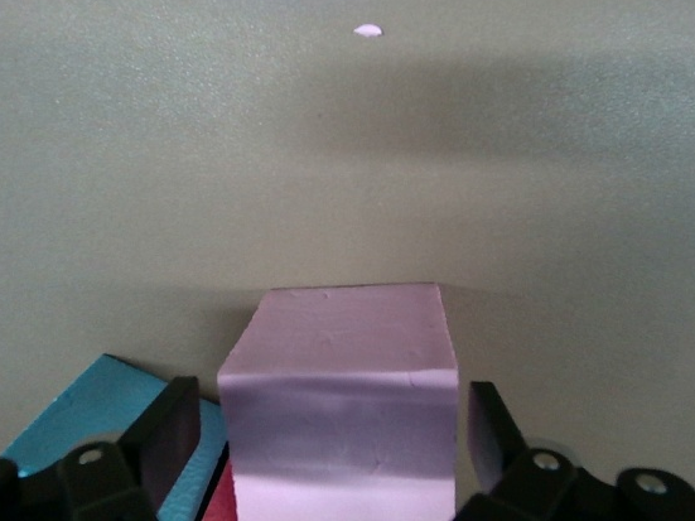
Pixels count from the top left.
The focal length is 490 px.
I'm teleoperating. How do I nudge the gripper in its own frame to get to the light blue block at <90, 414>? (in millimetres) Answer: 82 millimeters left, 2 millimeters down and 1 millimeter back
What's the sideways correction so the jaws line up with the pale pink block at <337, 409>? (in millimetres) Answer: 3 millimeters right
